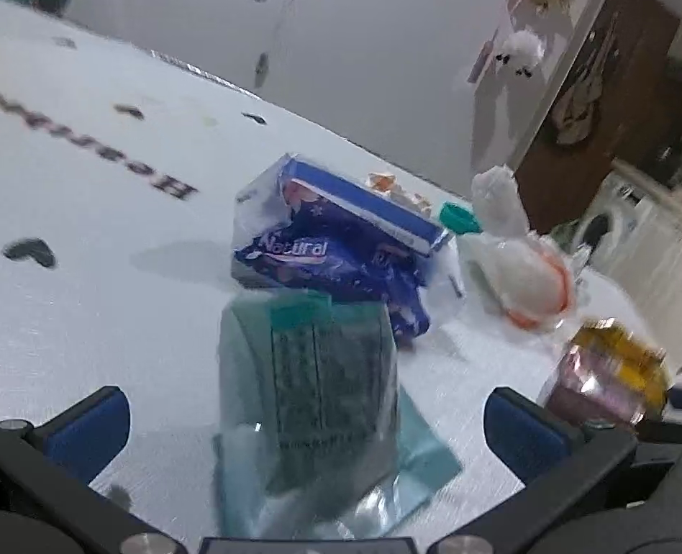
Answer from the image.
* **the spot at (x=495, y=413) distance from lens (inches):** 5
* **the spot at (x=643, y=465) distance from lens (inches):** 3
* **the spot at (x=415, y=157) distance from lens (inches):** 47
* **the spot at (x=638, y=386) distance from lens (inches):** 15
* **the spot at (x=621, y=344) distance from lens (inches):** 15
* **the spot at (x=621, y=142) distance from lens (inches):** 121
